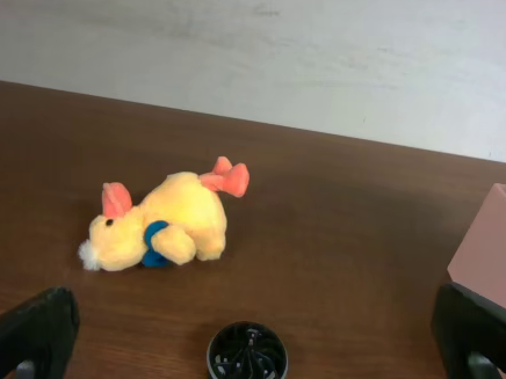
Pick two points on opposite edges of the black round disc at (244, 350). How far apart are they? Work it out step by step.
True size ≈ 5.0 cm
Opposite edges: (208, 350), (284, 350)
Size in pixels = 284 - 208 = 76 px
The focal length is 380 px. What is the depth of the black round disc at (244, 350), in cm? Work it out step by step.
Depth = focal length * true size / size in pixels = 380 * 5.0 / 76 = 25.0 cm
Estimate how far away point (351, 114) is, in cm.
60.0
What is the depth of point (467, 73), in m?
0.556
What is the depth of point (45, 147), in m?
0.458
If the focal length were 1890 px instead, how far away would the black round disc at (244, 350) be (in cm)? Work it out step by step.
Depth = focal length * true size / size in pixels = 1890 * 5.0 / 76 = 124.3 cm
